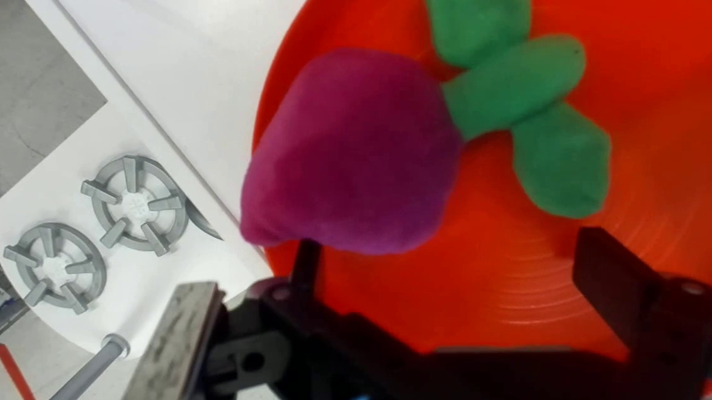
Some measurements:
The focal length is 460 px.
Estimate the camera's range to the spot at (55, 124).
1. 2.184 m 2. 1.121 m

2

Can you measure the orange plate at (677, 109) to the plump tulip plush toy at (356, 153)?
1. 0.223 m 2. 0.104 m 3. 0.048 m 4. 0.022 m

2

Identify whichever of the plump tulip plush toy at (356, 153) and the spot at (121, 38) lies farther from the camera.
1. the plump tulip plush toy at (356, 153) 2. the spot at (121, 38)

2

Could you check if the orange plate at (677, 109) is closer to the camera than 0.3 m?
1. Yes 2. No

1

